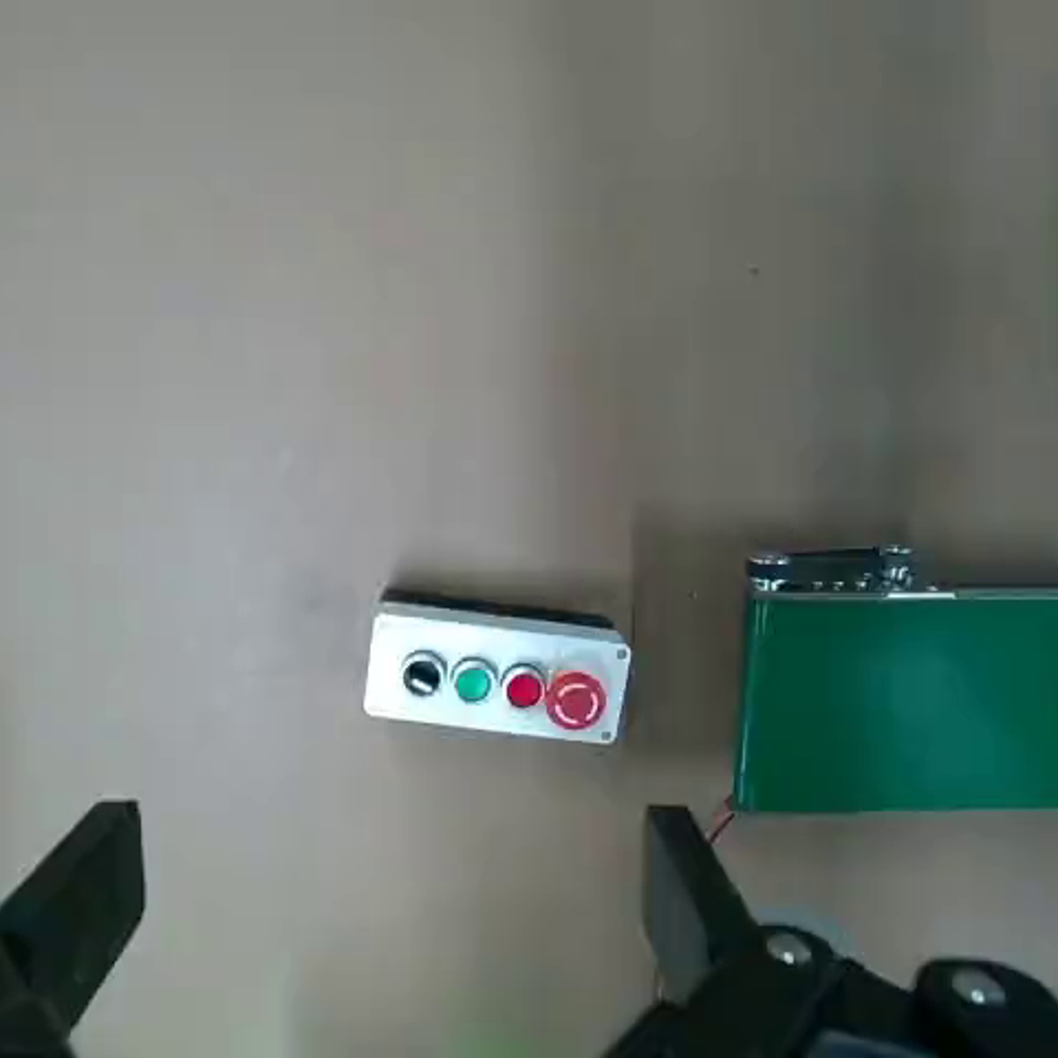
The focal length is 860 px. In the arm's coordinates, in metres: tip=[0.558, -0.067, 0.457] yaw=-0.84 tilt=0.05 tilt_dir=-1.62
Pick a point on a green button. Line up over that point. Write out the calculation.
Green button: pixel (472, 684)
Going straight down, the gripper lands at: (420, 508)
Offset right in the image ~ 0.033 m
Offset up in the image ~ -0.106 m
Image right, in the arm's axes = (cos(yaw), sin(yaw)) = (cos(-0.84), sin(-0.84)) = (0.667, -0.745)
Image up, in the arm's axes = (-sin(yaw), cos(yaw)) = (0.745, 0.667)
Move = offset right * image right + offset up * image up = 0.033 * (0.667, -0.745) + (-0.106) * (0.745, 0.667) = (-0.057, -0.095) m
Goal = tip + move = (0.558, -0.067) + (-0.057, -0.095) = (0.501, -0.162) m
Length of the move = sqrt((-0.057)**2 + (-0.095)**2) = 0.111 m
Lined up already (within 0.02 m)? 0.111 >= 0.02, so no
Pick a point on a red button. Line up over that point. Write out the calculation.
Red button: pixel (576, 695)
Going straight down, the gripper lands at: (420, 508)
Offset right in the image ~ 0.099 m
Offset up in the image ~ -0.111 m
Image right, in the arm's axes = (cos(yaw), sin(yaw)) = (cos(-0.84), sin(-0.84)) = (0.667, -0.745)
Image up, in the arm's axes = (-sin(yaw), cos(yaw)) = (0.745, 0.667)
Move = offset right * image right + offset up * image up = 0.099 * (0.667, -0.745) + (-0.111) * (0.745, 0.667) = (-0.017, -0.148) m
Goal = tip + move = (0.558, -0.067) + (-0.017, -0.148) = (0.541, -0.215) m
Length of the move = sqrt((-0.017)**2 + (-0.148)**2) = 0.149 m
Lined up already (within 0.02 m)? 0.149 >= 0.02, so no
